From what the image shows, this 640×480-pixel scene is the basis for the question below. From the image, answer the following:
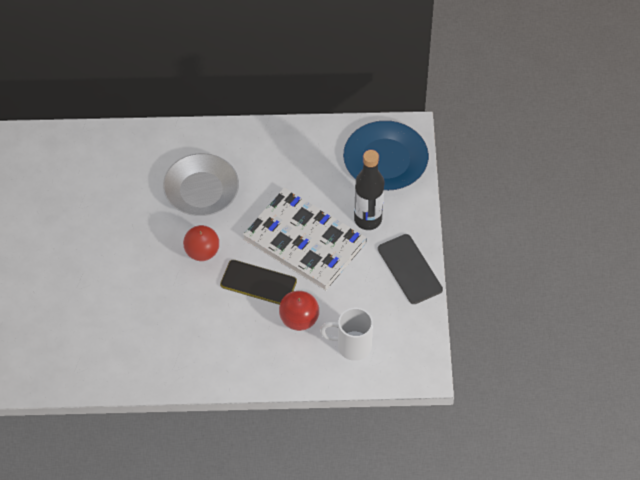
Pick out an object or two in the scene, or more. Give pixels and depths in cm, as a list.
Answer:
- bottle (369, 194): 451.2 cm
- plate (392, 149): 473.5 cm

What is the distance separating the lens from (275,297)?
4.527m

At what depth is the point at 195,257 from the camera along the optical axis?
4544 millimetres

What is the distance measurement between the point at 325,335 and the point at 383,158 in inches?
18.81

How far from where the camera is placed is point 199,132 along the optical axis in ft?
15.618

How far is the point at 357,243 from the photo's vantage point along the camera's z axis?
4.583 meters

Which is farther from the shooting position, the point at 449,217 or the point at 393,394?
the point at 449,217

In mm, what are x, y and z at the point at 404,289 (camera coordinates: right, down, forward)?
(175, 102, 4540)

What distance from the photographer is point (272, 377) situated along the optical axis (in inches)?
174.59

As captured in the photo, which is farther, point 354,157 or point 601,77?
point 601,77

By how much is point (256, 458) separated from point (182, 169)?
2.913ft

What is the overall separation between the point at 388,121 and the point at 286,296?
0.523m

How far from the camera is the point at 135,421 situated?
530.4cm

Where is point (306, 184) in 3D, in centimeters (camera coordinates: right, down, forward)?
(-2.9, -11.9, 468.9)

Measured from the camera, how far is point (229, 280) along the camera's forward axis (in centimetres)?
454.8

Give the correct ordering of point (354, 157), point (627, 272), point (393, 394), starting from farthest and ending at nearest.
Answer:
point (627, 272)
point (354, 157)
point (393, 394)

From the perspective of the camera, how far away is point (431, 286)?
4.544 m

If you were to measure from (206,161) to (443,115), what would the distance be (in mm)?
1251
